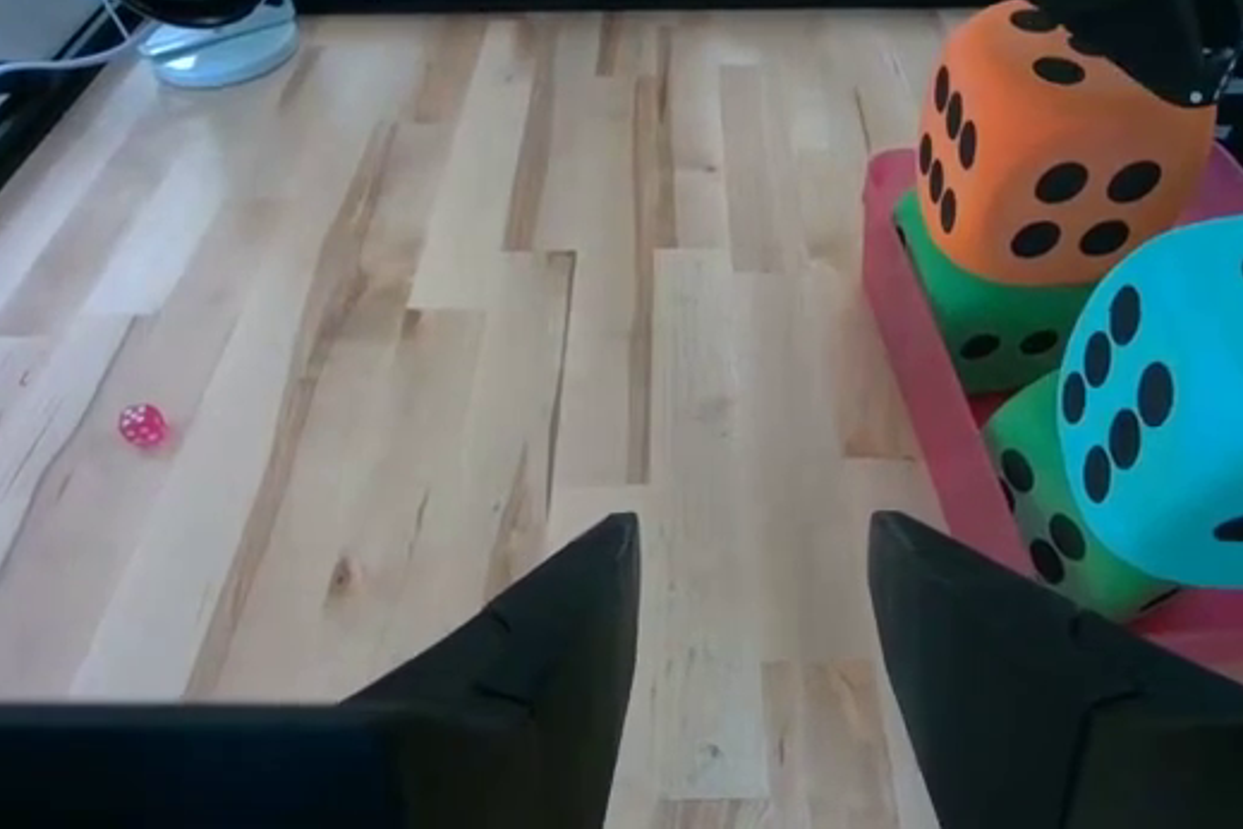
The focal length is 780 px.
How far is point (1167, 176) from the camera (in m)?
0.262
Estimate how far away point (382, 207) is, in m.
0.463
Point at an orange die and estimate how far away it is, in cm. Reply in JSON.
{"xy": [1062, 156], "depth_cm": 25.5}
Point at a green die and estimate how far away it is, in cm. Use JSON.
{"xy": [1090, 576], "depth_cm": 25.7}
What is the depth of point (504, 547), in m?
0.327
